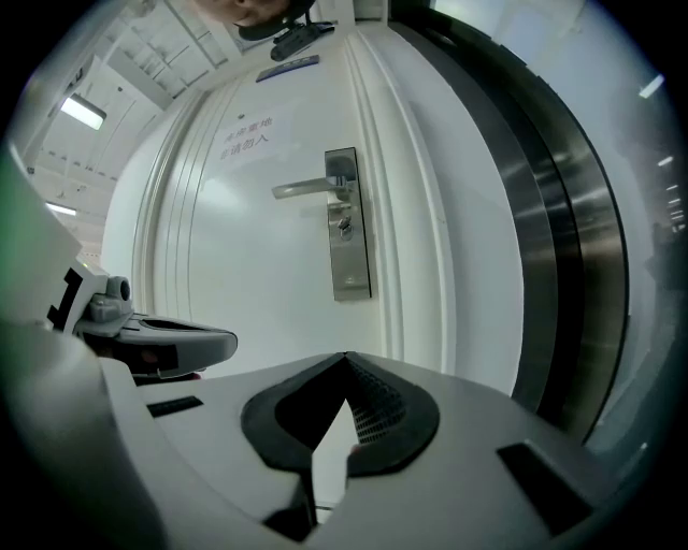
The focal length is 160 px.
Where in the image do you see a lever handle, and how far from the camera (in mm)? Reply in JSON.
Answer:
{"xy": [315, 186], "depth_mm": 252}

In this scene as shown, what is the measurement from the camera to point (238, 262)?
1.123 ft

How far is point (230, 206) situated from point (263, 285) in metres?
0.24

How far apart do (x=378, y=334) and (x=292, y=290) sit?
0.19m

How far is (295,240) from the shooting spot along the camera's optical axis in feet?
1.06

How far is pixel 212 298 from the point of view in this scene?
1.151ft

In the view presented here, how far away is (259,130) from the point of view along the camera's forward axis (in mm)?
362

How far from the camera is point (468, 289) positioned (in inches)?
9.32

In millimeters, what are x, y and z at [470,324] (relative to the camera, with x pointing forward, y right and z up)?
(233, 216, -90)

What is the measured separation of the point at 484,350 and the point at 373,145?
0.45 metres

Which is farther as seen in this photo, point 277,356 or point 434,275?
point 277,356

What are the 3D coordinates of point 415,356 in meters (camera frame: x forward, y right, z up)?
(0.237, 0.115, -0.136)

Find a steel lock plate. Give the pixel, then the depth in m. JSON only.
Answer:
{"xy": [347, 239], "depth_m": 0.298}

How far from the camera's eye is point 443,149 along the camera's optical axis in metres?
0.25

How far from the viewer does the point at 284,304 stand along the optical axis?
31.9cm

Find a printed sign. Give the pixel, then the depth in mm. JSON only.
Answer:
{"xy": [248, 135], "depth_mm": 367}

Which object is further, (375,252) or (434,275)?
(375,252)

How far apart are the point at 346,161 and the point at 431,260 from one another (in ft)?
0.88

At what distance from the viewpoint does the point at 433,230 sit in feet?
0.77

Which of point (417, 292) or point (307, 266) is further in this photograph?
point (307, 266)
